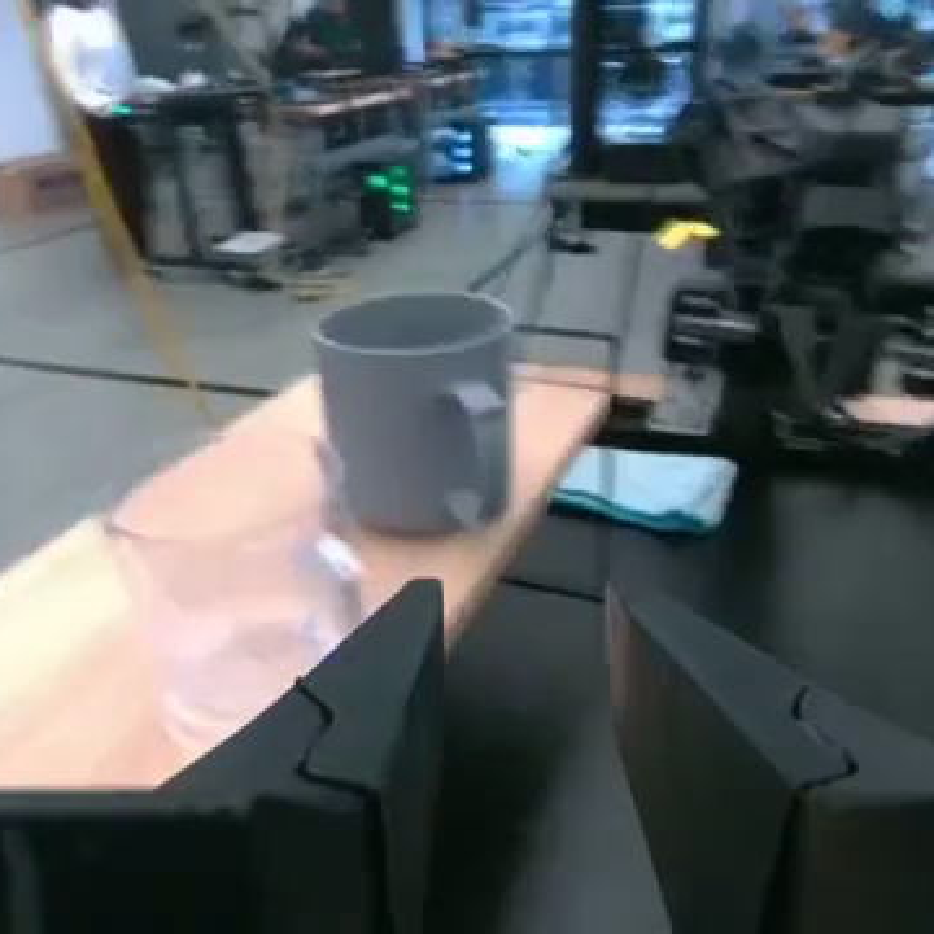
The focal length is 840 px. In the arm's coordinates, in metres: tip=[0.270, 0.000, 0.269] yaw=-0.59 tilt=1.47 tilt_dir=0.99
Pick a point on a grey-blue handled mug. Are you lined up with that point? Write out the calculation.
Grey-blue handled mug: at (416, 411)
Spot straight below the gripper: below the image
Error right in the image ≈ -0.027 m
Error up in the image ≈ 0.224 m
Image right, in the arm's axes = (cos(yaw), sin(yaw)) = (cos(-0.59), sin(-0.59)) = (0.831, -0.556)
Image up, in the arm's axes = (-sin(yaw), cos(yaw)) = (0.556, 0.831)
Move = error right · image right + error up · image up = -0.027 · (0.831, -0.556) + 0.224 · (0.556, 0.831) = (0.102, 0.201) m
Target = tip + move = (0.270, 0.000) + (0.102, 0.201) = (0.372, 0.201) m
Distance to move = √(0.102² + 0.201²) = 0.225 m
Lined up (within 0.02 m)? 0.225 ≥ 0.02, so no
